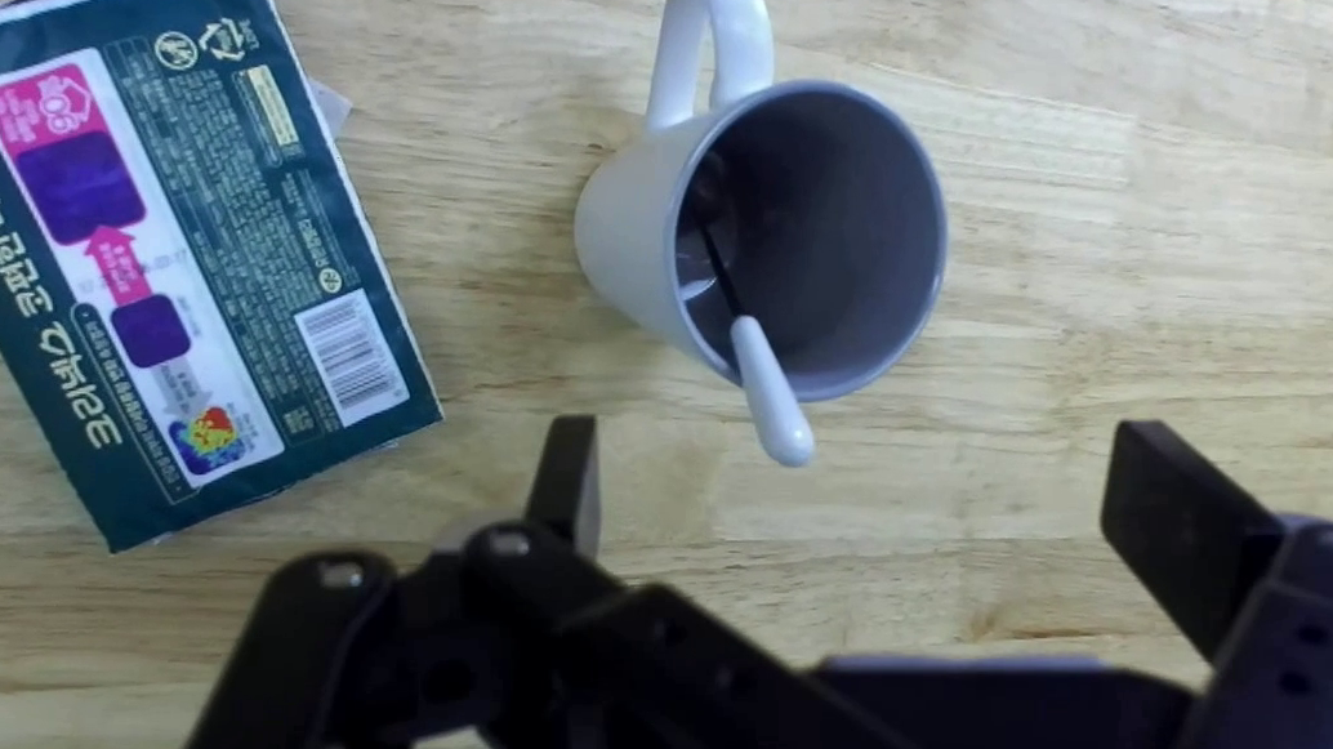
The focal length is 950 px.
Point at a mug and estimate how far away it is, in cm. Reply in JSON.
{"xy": [787, 173], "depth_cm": 32.5}
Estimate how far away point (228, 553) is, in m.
0.331
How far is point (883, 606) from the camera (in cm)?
43.2
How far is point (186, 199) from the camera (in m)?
0.282
